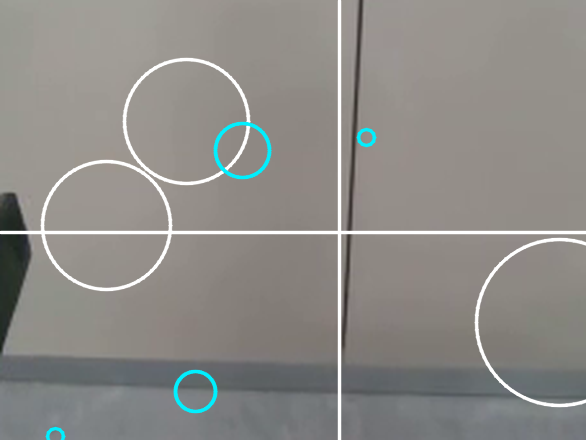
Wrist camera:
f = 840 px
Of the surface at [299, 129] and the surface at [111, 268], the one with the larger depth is the surface at [111, 268].
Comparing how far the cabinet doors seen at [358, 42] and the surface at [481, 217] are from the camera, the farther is the surface at [481, 217].
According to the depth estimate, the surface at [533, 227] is 656 mm from the camera.
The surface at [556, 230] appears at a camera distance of 657 mm.
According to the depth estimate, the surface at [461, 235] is 666 mm from the camera.
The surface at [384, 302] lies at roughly 721 mm from the camera.
